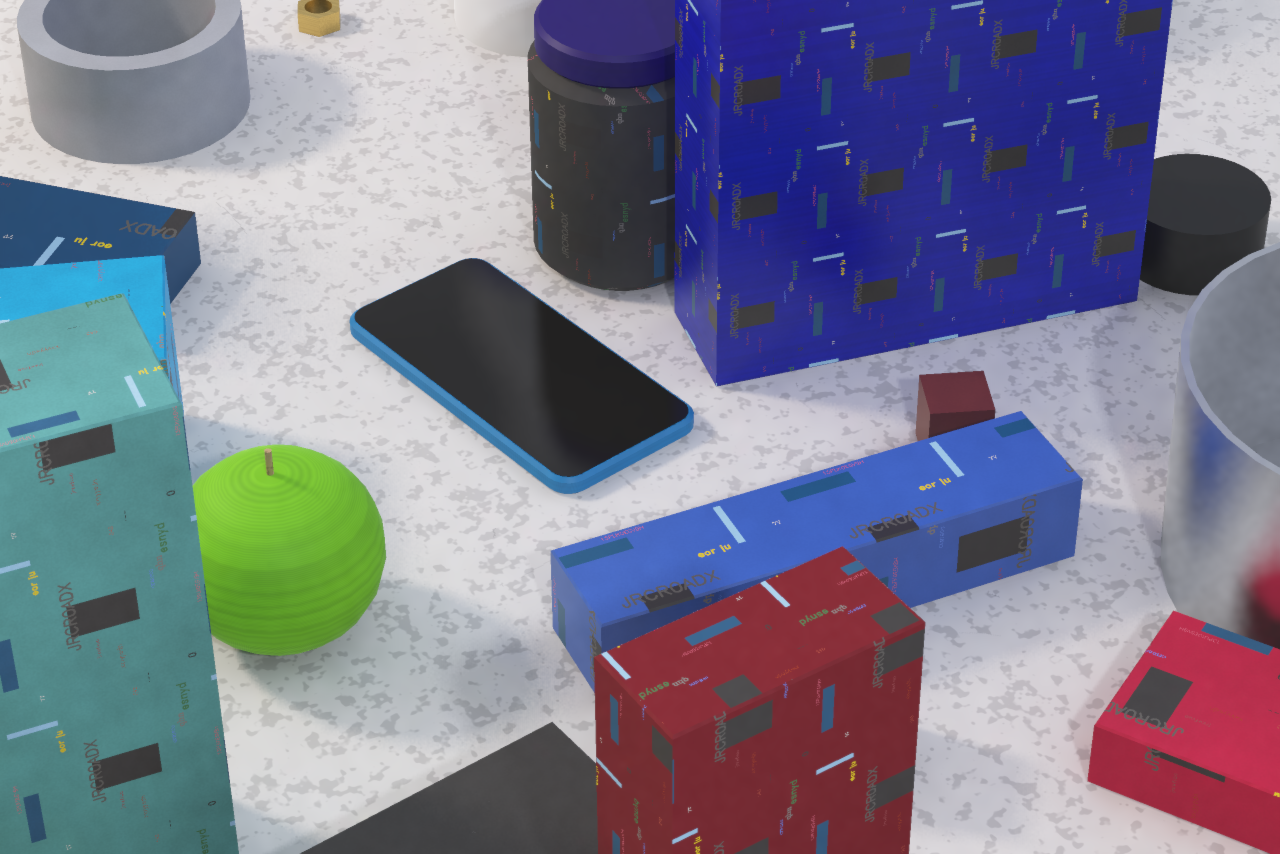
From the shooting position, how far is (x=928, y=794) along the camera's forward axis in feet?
3.346

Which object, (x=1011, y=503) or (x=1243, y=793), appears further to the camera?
(x=1011, y=503)

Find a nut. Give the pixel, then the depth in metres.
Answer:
(318, 17), 1.401 metres

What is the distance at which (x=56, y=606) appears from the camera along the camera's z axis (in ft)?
2.890

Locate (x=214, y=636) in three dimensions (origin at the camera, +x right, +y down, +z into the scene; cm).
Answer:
(-14.9, 7.4, 106.1)

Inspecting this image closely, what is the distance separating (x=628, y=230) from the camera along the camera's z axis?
122.2 cm

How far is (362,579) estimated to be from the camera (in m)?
1.049

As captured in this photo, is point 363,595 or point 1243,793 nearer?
point 1243,793

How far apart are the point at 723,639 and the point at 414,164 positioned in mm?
551

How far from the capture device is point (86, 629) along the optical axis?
89.0 cm

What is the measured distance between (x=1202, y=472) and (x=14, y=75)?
615 mm

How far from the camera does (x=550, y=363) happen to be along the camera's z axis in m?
1.196

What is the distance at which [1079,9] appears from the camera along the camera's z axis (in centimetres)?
114.0

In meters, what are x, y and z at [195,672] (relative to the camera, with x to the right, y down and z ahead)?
(-0.135, 0.075, 0.918)

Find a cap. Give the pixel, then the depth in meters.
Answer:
(1201, 220), 1.232 meters

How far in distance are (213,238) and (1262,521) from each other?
48.2 cm

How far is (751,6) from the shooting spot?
43.01 inches

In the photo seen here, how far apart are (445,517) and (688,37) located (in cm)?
20.2

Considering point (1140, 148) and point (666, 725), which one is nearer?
point (666, 725)
